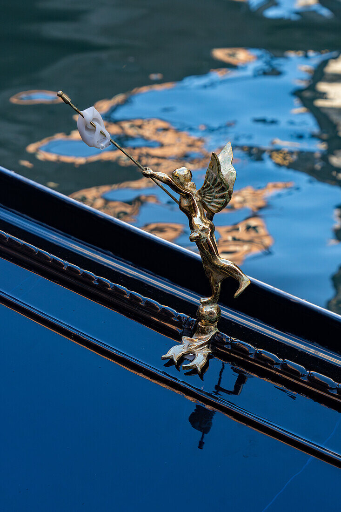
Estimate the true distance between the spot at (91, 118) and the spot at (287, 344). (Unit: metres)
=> 0.314
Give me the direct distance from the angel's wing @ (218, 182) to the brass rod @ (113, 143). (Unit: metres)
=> 0.105
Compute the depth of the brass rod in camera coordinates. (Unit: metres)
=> 0.808
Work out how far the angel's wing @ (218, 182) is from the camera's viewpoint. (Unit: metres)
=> 0.820
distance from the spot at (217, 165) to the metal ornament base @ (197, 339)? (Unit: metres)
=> 0.184
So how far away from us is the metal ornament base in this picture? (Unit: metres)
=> 0.882
